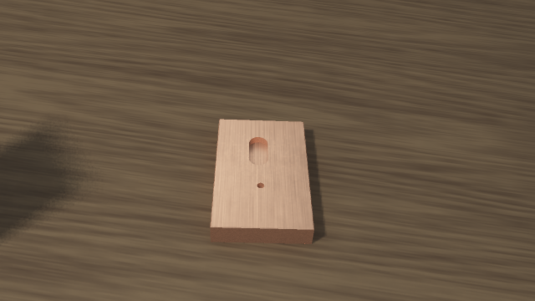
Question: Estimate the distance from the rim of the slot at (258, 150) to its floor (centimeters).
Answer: 0.5

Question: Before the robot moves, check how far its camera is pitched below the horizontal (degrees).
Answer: 43

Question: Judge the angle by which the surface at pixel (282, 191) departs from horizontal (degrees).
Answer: 0

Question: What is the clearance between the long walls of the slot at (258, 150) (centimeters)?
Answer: 1.4

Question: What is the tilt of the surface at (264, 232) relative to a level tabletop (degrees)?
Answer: 88

